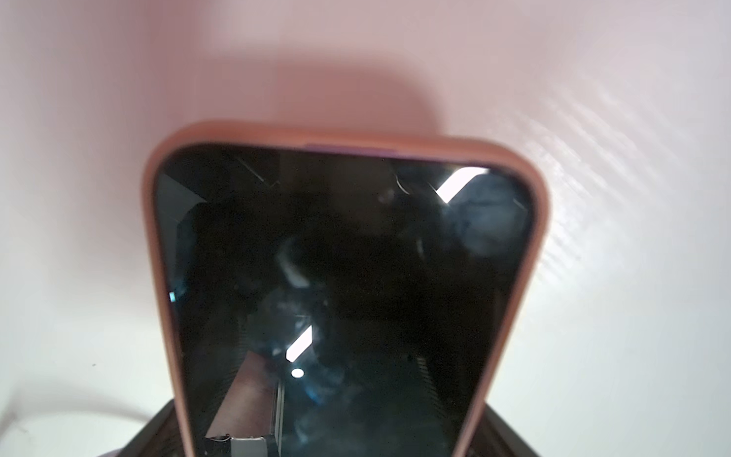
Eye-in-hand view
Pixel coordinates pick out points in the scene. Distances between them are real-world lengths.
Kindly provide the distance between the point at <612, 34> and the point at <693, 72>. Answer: 2.0 cm.
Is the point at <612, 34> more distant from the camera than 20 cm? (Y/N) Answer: N.
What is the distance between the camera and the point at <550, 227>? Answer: 9.7 cm.
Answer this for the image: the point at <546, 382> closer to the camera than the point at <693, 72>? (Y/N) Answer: N.
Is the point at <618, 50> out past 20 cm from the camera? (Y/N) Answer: N.
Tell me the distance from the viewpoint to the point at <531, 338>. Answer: 11.1 cm.
